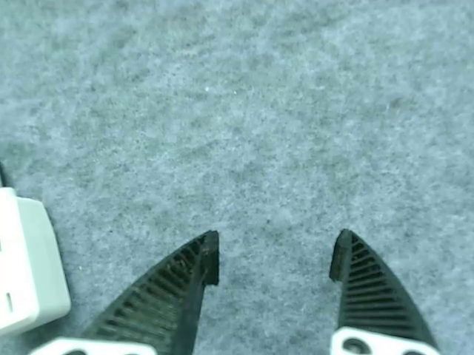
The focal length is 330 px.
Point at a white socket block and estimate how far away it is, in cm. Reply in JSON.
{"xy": [22, 259], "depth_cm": 12.0}
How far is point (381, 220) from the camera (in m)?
0.13
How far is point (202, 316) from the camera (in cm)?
13.2
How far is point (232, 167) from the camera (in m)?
0.14
